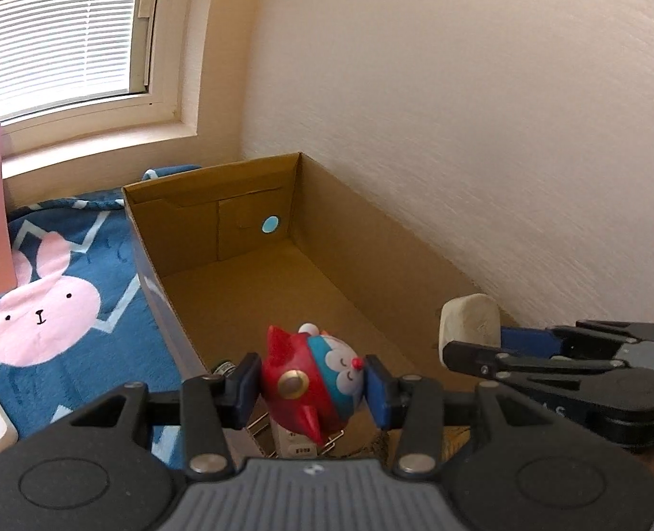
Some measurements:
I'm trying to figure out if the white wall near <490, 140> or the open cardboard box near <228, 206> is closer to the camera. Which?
The white wall.
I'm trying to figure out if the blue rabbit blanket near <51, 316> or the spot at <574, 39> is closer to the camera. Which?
The spot at <574, 39>.
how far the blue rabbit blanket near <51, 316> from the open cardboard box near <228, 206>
24 centimetres.
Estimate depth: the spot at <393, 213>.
39 centimetres.
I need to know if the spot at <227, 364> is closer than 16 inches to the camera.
Yes.
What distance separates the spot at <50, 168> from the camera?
38 centimetres.
